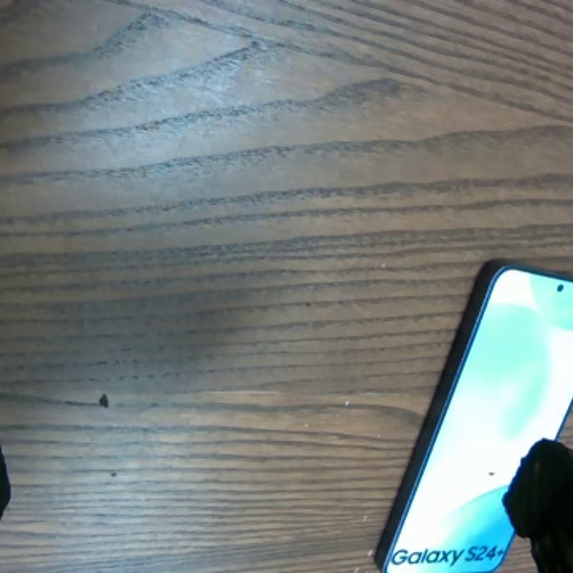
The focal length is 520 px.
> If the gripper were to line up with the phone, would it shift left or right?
Right for the phone.
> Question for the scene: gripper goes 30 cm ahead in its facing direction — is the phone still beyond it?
no
